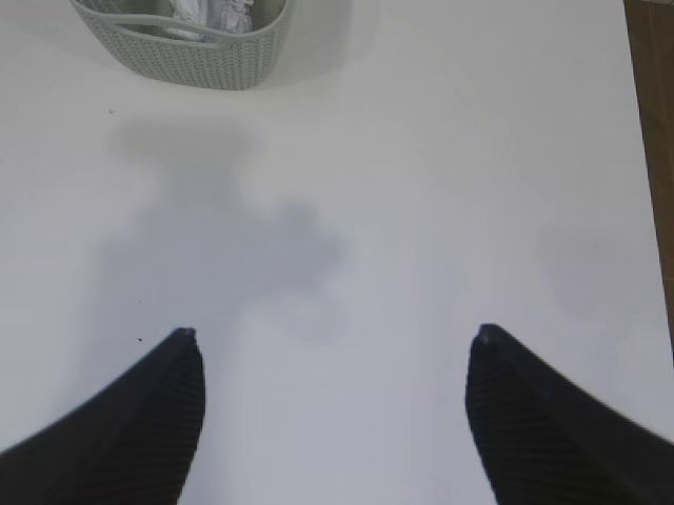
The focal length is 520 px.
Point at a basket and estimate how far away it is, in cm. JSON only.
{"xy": [230, 60], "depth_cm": 36.8}
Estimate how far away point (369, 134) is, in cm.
43.0
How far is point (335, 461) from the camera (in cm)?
35.7
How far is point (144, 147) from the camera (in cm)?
40.4
